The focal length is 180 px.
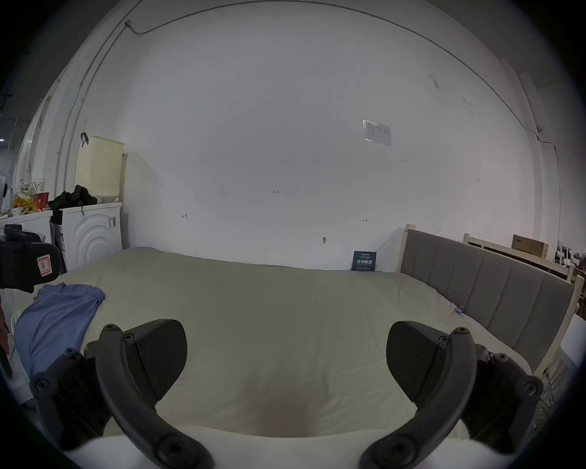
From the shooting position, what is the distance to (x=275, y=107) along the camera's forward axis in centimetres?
102.7

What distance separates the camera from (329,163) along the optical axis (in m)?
1.101

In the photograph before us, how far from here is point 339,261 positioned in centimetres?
120.1

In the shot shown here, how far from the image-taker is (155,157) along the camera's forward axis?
1.043 metres

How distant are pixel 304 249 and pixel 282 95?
3.548 ft

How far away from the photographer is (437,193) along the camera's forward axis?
1.138m

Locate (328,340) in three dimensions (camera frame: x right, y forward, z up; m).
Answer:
(0.106, 0.476, -0.316)

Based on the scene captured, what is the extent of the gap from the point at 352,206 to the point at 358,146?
417 millimetres

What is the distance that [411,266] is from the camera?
3.273 ft

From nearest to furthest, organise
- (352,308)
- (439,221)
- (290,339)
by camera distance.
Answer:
(290,339) < (352,308) < (439,221)

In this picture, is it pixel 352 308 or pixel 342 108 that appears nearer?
pixel 352 308

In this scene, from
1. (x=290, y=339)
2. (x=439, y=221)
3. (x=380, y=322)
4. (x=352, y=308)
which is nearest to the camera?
(x=290, y=339)

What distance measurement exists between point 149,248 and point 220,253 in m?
0.603

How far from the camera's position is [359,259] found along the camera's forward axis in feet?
3.940

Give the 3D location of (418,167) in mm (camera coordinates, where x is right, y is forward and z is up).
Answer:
(957, 1107, 505)

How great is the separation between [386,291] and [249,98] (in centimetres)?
147.3

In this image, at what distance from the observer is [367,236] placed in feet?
3.869

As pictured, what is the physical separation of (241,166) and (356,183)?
2.499 ft

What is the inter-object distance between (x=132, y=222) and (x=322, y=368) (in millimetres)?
1655

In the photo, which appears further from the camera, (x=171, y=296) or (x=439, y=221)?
(x=439, y=221)

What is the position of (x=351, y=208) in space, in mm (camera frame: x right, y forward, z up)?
(386, 1149, 169)

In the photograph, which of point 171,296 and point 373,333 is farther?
point 171,296

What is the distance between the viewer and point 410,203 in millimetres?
1146
